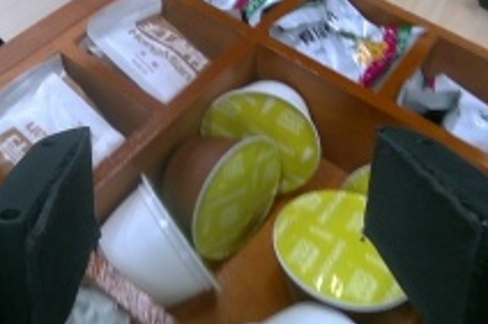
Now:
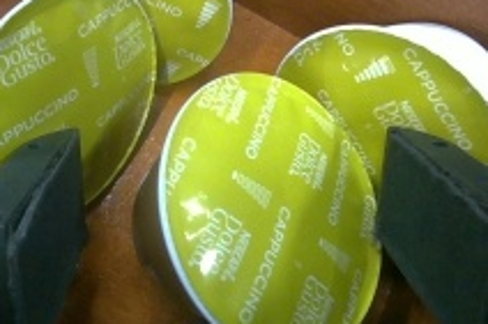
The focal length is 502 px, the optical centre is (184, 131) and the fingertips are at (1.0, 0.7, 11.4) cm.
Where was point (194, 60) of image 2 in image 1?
[296, 180]
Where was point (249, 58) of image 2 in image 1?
[324, 185]
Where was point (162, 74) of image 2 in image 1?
[280, 186]
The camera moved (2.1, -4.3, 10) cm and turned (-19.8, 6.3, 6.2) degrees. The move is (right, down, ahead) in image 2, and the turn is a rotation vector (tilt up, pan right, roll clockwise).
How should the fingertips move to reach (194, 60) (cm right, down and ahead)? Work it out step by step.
Same point in image 1: (296, 180)
Lens distortion: small
Corrected for the turn = (296, 180) rotated by (19.8, -6.3, -6.2) degrees = (236, -5)
Shift in y = -5 - 60 = -65 px
Pixels from centre = -5 - 131 = -136 px
Depth = (focal length * move down - pixels from centre * move ahead) / shift = (502 * (-4.3) - (-136) * 10) / (-65) = (-2158.6 - (-1360)) / (-65) = -798.6 / (-65) = 12.3 cm
Right of the camera = (x - centre x) * depth / focal length = (194 - 184) * 12.3 / 502 = 0.2 cm
Down from the camera = (y - centre y) * depth / focal length = (60 - 131) * 12.3 / 502 = -1.7 cm
From the fingertips = (right, down, depth) - fingertips = (0.2, -1.7, 12.3) - (1.0, 0.7, 11.4) = (-0.8, -2.4, 0.9) cm
Would the fingertips close on that exact spot? no
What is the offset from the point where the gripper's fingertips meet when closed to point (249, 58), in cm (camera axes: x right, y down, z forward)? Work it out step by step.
Same point in image 1: (324, 185)
Lens distortion: small
Corrected for the turn = (324, 185) rotated by (19.8, -6.3, -6.2) degrees = (264, -3)
Shift in y = -3 - 58 = -61 px
Pixels from centre = -3 - 131 = -134 px
Depth = (focal length * move down - pixels from centre * move ahead) / shift = (502 * (-4.3) - (-134) * 10) / (-61) = (-2158.6 - (-1340)) / (-61) = -818.6 / (-61) = 13.4 cm
Right of the camera = (x - centre x) * depth / focal length = (249 - 184) * 13.4 / 502 = 1.7 cm
Down from the camera = (y - centre y) * depth / focal length = (58 - 131) * 13.4 / 502 = -1.9 cm
From the fingertips = (right, down, depth) - fingertips = (1.7, -1.9, 13.4) - (1.0, 0.7, 11.4) = (0.7, -2.6, 2.0) cm
Would the fingertips close on that exact spot? no
